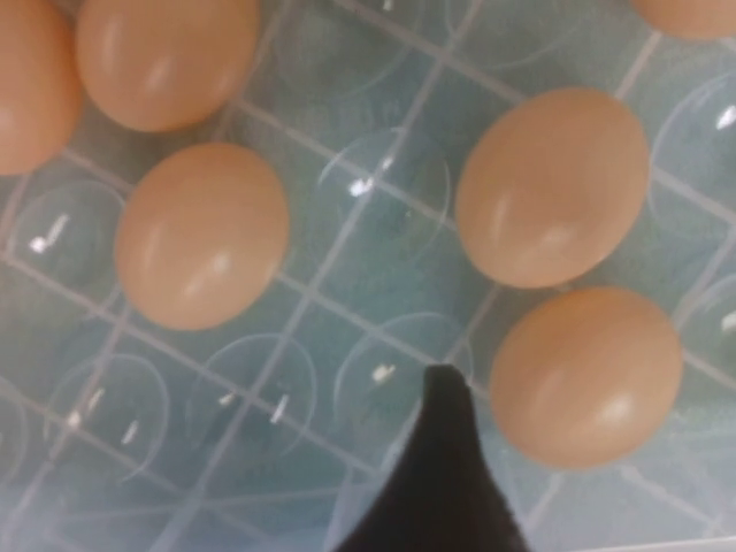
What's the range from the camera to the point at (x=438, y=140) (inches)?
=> Around 7.9 in.
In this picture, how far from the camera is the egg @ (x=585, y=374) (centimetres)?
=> The egg @ (x=585, y=374) sits about 16.7 cm away.
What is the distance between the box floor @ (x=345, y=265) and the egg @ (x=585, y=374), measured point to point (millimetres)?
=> About 77 mm.
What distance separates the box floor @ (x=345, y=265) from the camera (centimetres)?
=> Its depth is about 21.0 cm.
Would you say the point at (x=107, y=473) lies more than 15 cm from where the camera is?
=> yes
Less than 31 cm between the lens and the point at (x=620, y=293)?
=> yes
